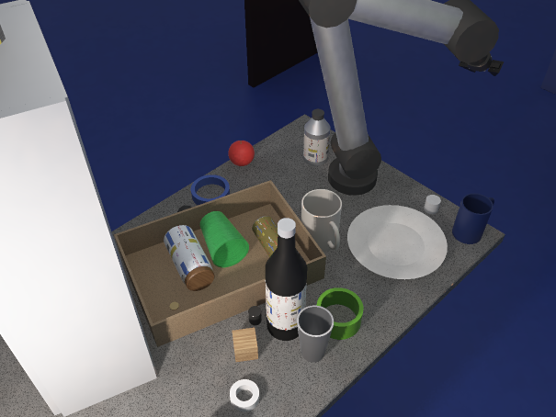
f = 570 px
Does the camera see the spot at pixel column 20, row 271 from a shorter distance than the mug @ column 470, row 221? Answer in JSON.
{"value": true}

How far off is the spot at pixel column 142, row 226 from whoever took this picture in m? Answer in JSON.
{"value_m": 1.25}

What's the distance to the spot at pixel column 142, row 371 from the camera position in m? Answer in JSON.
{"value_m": 1.04}

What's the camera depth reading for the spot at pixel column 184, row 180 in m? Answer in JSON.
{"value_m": 2.53}

